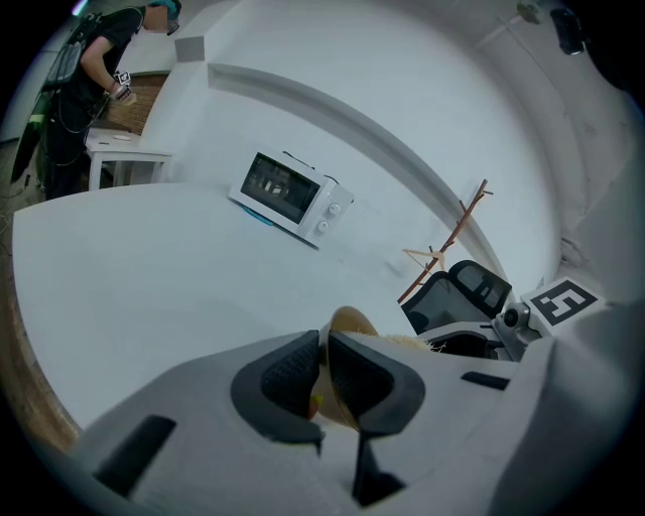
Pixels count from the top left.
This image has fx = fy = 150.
### At what distance from the camera does the point at (367, 234) appear, in m? Return JSON.
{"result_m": 1.051}

### need distance the point at (379, 232) to the point at (394, 192)
Report lengths in m. Return JSON.
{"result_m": 0.295}

### between the point at (249, 175) and the point at (394, 192) which is further from camera
Return JSON.
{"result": "point at (394, 192)"}

### Between the point at (378, 173) and the point at (379, 232), which is further from where the shot was taken? Return JSON.
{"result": "point at (379, 232)"}

